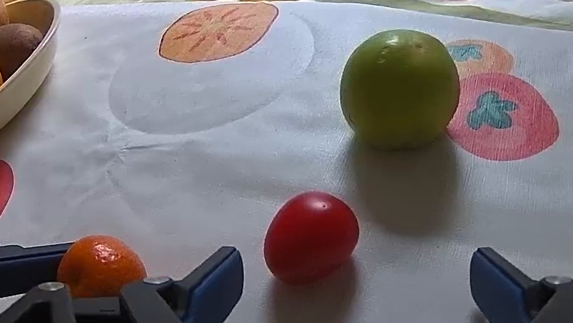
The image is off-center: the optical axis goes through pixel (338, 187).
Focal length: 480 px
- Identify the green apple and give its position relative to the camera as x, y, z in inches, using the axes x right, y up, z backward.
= 0.8, 0.8, -7.6
